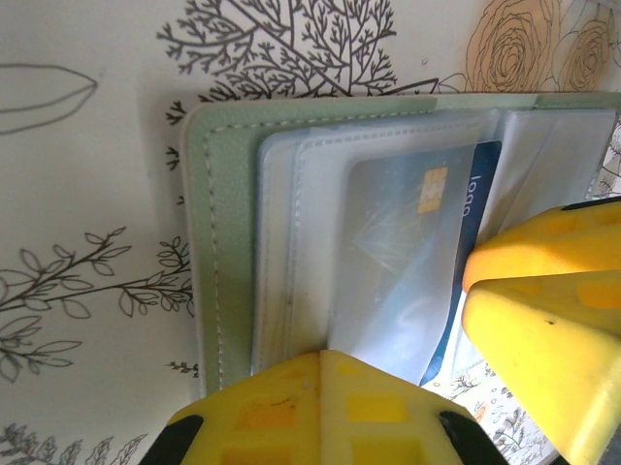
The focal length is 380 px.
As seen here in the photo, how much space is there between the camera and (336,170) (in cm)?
7.3

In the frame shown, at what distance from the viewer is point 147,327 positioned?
73 millimetres

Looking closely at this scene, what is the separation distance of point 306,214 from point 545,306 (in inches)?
2.14

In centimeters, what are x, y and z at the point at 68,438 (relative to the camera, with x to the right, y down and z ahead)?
(-4.8, 4.0, 7.3)

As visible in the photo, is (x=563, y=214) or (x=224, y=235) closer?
(x=224, y=235)

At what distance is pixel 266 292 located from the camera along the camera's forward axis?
0.08 meters

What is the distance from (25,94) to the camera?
50 mm

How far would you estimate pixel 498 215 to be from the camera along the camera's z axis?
4.55 inches

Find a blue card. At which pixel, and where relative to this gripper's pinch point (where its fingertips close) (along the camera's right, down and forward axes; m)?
(398, 262), offset (0.019, -0.027, 0.001)

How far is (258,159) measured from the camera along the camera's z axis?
0.216ft

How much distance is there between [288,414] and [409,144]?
2.31 inches

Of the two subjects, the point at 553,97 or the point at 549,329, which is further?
the point at 553,97

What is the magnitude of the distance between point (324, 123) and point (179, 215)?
0.03 metres

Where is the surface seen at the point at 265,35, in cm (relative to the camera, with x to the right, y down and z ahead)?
(-0.8, -3.3, 6.3)

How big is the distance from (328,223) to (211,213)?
24 millimetres

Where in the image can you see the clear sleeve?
[291,242]

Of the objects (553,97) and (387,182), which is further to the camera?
(553,97)

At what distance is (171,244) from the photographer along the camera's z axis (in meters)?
0.07

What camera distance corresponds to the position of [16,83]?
0.160ft
